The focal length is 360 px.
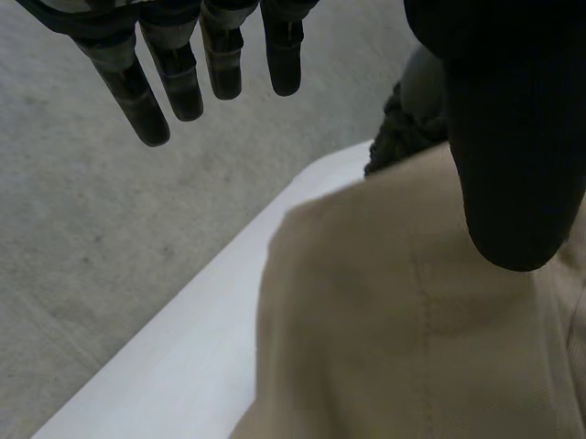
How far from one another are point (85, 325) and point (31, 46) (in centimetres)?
46.3

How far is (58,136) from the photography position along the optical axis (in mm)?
588

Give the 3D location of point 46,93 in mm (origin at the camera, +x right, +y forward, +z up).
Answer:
(-406, 584, 212)

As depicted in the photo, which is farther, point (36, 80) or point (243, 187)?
point (243, 187)

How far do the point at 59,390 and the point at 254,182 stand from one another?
1.714ft

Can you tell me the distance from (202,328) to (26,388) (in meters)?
0.277

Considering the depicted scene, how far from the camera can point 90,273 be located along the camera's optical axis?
1.956ft

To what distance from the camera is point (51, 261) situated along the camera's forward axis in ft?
1.853

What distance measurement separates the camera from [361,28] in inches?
45.20

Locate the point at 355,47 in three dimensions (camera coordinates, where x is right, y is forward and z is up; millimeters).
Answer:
(193, 1115, 549)

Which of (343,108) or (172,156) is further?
(343,108)

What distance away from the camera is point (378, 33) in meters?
1.203

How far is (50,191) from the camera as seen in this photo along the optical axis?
1.882ft

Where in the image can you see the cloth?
(393, 319)

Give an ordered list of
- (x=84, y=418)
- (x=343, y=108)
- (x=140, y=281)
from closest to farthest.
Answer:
(x=84, y=418) → (x=140, y=281) → (x=343, y=108)

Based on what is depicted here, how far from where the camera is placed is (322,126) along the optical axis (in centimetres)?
98.6

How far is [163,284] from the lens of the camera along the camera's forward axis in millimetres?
669

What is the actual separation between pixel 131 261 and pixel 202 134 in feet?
0.970
